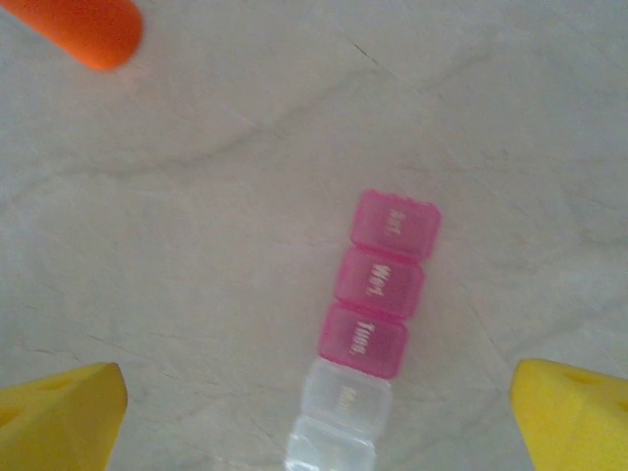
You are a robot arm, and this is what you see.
Quick one: the orange vial relative to the gripper fingertips, in m, axes x right, y down, z forward?
Answer:
(-0.128, -0.158, 0.137)
What translation, in m, carries the fingertip point onto the pink pill strip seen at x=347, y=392? Express it along the camera axes: x right, y down, z forward.
Answer:
(0.017, 0.039, 0.089)
